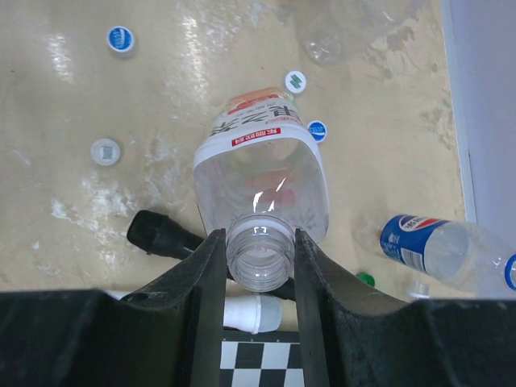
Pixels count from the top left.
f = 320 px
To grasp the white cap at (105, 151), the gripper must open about 0.03 m.
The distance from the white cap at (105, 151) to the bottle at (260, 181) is 0.28 m.
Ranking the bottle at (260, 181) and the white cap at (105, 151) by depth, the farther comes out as the white cap.
